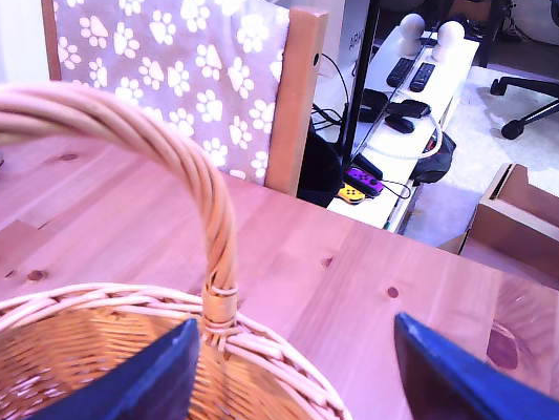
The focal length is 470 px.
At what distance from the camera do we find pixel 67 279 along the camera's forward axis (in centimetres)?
41.7

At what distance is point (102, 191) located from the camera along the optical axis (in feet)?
1.70

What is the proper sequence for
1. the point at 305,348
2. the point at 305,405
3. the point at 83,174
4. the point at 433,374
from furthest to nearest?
1. the point at 83,174
2. the point at 305,348
3. the point at 305,405
4. the point at 433,374

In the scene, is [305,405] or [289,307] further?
[289,307]

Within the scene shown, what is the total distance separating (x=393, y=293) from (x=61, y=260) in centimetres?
30.4

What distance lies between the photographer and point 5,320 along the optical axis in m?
0.23

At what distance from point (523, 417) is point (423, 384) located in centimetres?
3.1

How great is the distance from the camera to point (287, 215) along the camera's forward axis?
50.2 cm

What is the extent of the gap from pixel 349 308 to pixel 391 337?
1.68 inches

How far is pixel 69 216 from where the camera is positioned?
482 mm

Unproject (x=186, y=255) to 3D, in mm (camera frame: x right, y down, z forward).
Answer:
(-88, 43, 447)

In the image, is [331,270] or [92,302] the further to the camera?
[331,270]

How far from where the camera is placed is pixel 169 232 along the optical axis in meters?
0.47

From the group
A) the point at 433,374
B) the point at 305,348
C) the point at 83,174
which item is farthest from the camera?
the point at 83,174

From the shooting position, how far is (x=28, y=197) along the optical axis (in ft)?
1.65

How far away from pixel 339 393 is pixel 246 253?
6.38 inches

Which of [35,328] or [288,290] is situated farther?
[288,290]

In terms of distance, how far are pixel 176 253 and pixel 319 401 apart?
26.8 cm

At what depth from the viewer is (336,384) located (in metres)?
0.35

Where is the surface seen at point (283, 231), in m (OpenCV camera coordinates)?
(0.004, 0.022, 0.482)

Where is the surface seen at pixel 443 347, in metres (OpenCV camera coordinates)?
(0.037, 0.031, 0.107)

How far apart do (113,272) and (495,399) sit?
0.39m

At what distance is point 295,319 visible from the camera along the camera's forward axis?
394 mm
